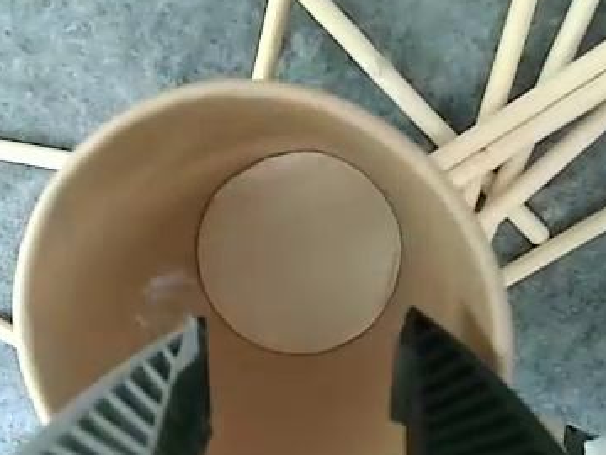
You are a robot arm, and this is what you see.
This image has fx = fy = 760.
Q: Say the depth of the surface at (292, 255). No need to be exact.
A: 197 mm
Q: Need depth of the surface at (184, 353) from the camera. No need to be exact.
A: 120 mm
Q: How far is the surface at (330, 235) to the surface at (312, 37)? No need to be exact.
A: 49 mm
Q: How far is the surface at (312, 37) from me, looking through this camera? No need to be exact.
A: 190 mm
Q: Tell me how far into the scene the surface at (164, 78) sits, measured from the camera. No need to be exact.
A: 194 mm
Q: Say how far the surface at (164, 78) is from the surface at (584, 198). No need to be exact.
A: 113 mm
